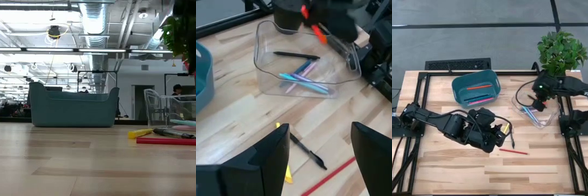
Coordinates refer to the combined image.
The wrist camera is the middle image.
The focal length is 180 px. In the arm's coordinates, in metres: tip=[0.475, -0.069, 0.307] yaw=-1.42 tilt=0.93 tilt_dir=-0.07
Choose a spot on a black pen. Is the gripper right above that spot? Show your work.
Black pen: pixel (307, 151)
Going straight down, the gripper lands at: (266, 183)
Error right in the image ~ 0.086 m
Error up in the image ~ 0.072 m
Image right, in the arm's axes = (cos(yaw), sin(yaw)) = (cos(-1.42), sin(-1.42)) = (0.150, -0.989)
Image up, in the arm's axes = (-sin(yaw), cos(yaw)) = (0.989, 0.150)
Move = error right * image right + error up * image up = 0.086 * (0.150, -0.989) + 0.072 * (0.989, 0.150) = (0.084, -0.074) m
Target = tip + move = (0.475, -0.069) + (0.084, -0.074) = (0.559, -0.143) m
Length of the move = sqrt(0.084**2 + (-0.074)**2) = 0.112 m
Lined up (within 0.02 m)? 0.112 >= 0.02, so no
